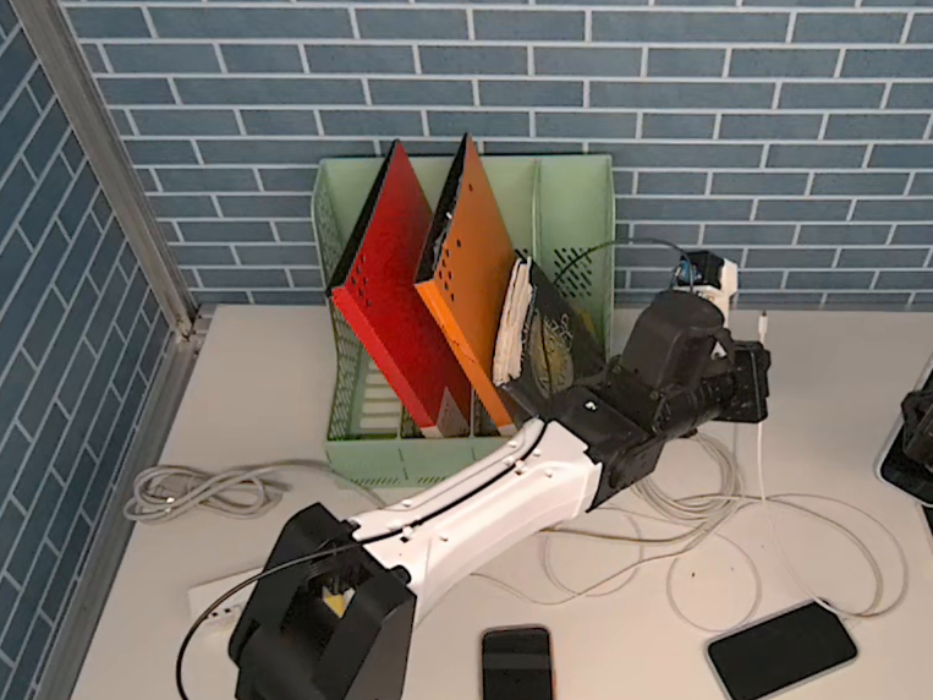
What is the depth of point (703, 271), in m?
0.76
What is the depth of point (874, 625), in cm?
94.9
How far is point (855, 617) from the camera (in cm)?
93.3
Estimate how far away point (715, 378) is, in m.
0.75
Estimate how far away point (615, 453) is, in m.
0.63
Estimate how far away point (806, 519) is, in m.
1.02
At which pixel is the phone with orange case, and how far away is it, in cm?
(516, 662), 90.3 cm
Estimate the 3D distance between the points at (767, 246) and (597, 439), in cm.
63.3
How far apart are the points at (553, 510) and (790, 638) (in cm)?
43.2
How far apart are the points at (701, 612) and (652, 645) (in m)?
0.07
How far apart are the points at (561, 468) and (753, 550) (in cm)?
46.9
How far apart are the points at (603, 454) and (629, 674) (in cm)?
37.0
